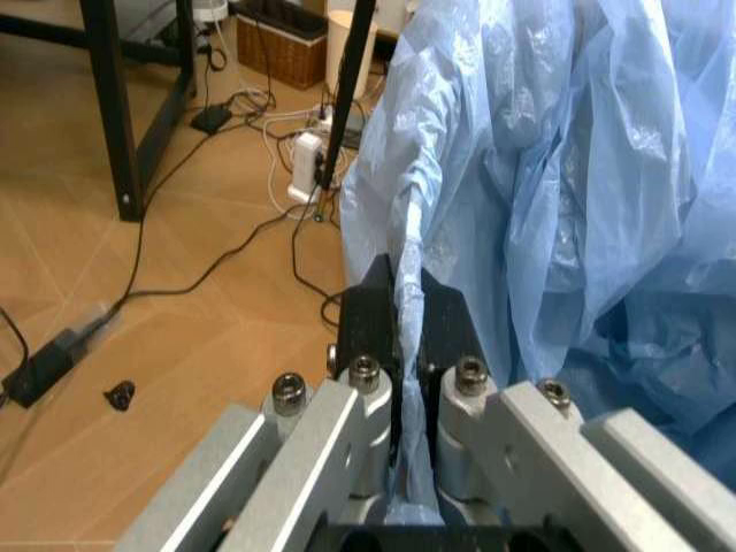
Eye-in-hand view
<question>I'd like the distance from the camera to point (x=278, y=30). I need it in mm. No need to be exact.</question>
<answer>About 1761 millimeters</answer>
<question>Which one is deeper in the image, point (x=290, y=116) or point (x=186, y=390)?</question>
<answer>Point (x=290, y=116)</answer>
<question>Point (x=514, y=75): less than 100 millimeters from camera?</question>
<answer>No</answer>
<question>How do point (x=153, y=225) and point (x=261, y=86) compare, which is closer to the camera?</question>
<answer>Point (x=153, y=225)</answer>
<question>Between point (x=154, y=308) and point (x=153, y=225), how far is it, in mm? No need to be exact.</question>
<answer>About 256 millimeters</answer>
